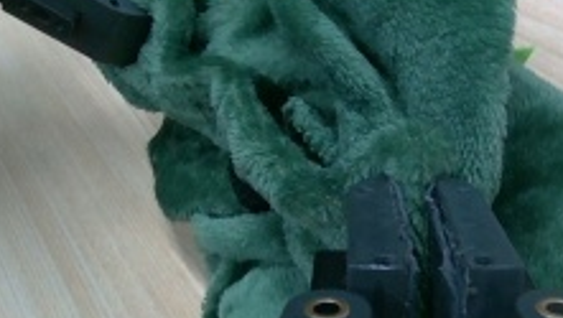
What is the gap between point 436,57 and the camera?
0.345 feet

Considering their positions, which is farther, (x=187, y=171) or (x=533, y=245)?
(x=187, y=171)

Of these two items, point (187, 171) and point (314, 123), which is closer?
point (314, 123)

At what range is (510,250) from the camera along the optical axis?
0.074m

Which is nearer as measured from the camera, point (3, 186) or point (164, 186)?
point (164, 186)

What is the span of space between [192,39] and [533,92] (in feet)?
0.326

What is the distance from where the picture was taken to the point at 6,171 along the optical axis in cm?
26.4

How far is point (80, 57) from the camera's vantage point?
30.6 centimetres

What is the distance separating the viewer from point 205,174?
0.582ft

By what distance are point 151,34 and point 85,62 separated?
0.465 ft

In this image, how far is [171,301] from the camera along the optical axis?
0.635 ft

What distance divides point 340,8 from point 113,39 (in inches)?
3.11

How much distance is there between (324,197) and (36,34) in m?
0.281

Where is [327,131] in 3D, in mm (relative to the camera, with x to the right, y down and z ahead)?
(10, -6, 121)

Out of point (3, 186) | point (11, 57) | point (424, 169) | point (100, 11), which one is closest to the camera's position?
point (424, 169)

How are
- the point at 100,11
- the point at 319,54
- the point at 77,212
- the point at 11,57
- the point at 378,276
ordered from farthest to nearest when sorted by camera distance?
the point at 11,57 > the point at 77,212 > the point at 100,11 > the point at 319,54 > the point at 378,276

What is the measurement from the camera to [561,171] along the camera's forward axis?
0.408 feet

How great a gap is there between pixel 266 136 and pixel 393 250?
0.170ft

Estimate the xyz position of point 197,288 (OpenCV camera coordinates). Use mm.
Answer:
(-28, 45, 194)

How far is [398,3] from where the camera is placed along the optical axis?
0.111 metres

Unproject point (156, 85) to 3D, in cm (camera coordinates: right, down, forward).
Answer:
(-3.4, -2.1, 16.5)

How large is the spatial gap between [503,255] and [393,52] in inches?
2.11

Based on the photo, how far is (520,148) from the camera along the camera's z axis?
12.8 cm
